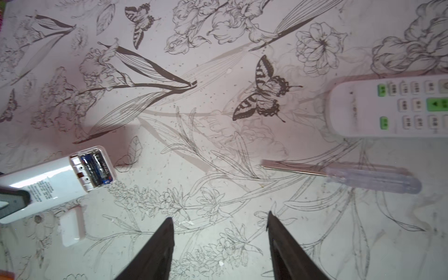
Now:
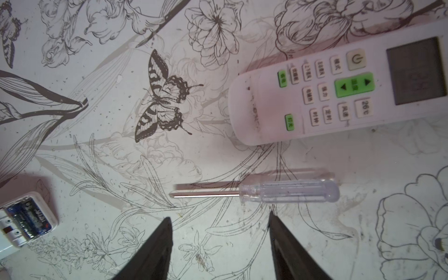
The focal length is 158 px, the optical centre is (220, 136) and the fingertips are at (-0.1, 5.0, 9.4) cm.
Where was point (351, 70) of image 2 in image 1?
[441, 93]
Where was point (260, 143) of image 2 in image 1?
[355, 135]
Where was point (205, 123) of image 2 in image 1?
[299, 115]
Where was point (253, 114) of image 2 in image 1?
[353, 112]
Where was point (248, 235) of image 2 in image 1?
[324, 213]
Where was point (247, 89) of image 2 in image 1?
[350, 93]
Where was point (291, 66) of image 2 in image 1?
[390, 82]
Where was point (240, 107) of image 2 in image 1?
[341, 106]
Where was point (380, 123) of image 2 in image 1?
out of view
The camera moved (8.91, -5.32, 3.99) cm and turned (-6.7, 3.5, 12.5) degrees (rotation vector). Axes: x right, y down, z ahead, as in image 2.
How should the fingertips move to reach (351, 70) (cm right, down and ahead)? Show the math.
Same point in image 1: (441, 93)
Lens distortion: small
Without the rotation = (441, 93) rotated by (6.7, -3.5, -12.5) degrees = (410, 31)
Shift in x = 410 - 351 = 59 px
Pixels from centre = 410 - 220 = 190 px
Depth = (focal length * move right - pixels from centre * move ahead) / shift = (158 * 8.91 - 190 * 3.99) / 59 = (1407.78 - 758.1) / 59 = 649.68 / 59 = 11.0 cm
Right of the camera ~ 9.1 cm
Down from the camera ~ -4.3 cm
From the fingertips = (right, down, depth) - fingertips = (9.1, -4.3, 11.0) - (-0.1, 5.0, 9.4) = (9.2, -9.3, 1.6) cm
Between the fingers? no
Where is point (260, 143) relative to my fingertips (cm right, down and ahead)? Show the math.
Same point in image 1: (355, 135)
Lens distortion: small
Without the rotation = (355, 135) rotated by (6.7, -3.5, -12.5) degrees = (336, 90)
Shift in x = 336 - 260 = 76 px
Pixels from centre = 336 - 220 = 116 px
Depth = (focal length * move right - pixels from centre * move ahead) / shift = (158 * 8.91 - 116 * 3.99) / 76 = (1407.78 - 462.84) / 76 = 944.94 / 76 = 12.4 cm
Right of the camera = (x - centre x) * depth / focal length = (260 - 220) * 12.4 / 158 = 3.1 cm
Down from the camera = (y - centre y) * depth / focal length = (143 - 136) * 12.4 / 158 = 0.5 cm
From the fingertips = (right, down, depth) - fingertips = (3.1, 0.5, 12.4) - (-0.1, 5.0, 9.4) = (3.2, -4.5, 3.0) cm
Between the fingers? no
